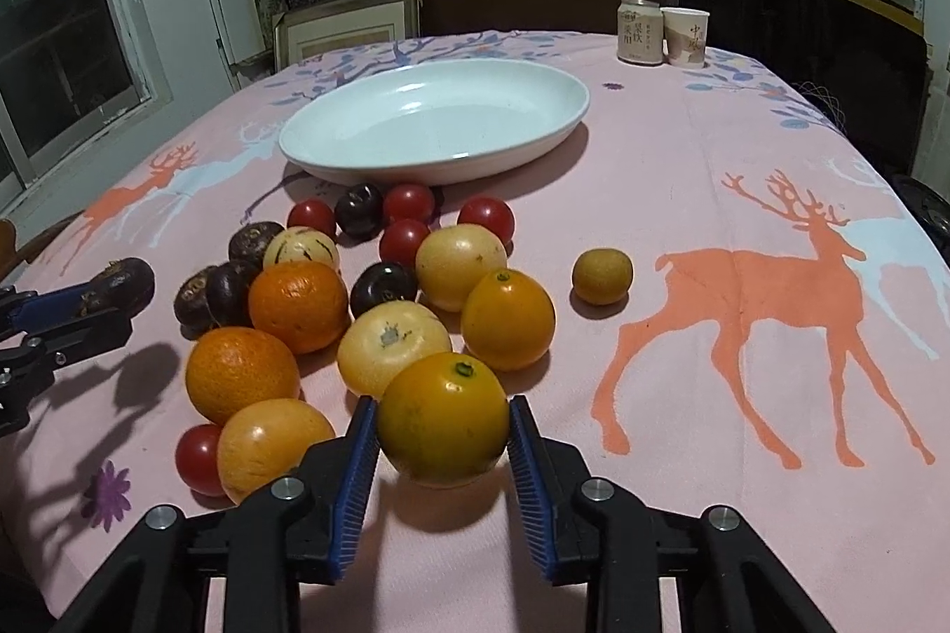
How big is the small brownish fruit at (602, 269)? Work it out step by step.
Actual size ≈ 2.7 cm
Endpoints: (602, 247), (602, 307)
Size in the image = 307 - 247 = 60 px
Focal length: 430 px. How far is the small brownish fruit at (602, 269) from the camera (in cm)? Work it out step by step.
Depth = focal length · actual size / size in the image = 430 · 2.7 / 60 = 19.4 cm
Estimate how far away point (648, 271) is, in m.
0.201
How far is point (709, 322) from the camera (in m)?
0.172
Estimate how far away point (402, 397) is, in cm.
10.8
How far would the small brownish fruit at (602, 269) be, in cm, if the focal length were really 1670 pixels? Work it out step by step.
Depth = focal length · actual size / size in the image = 1670 · 2.7 / 60 = 75.2 cm
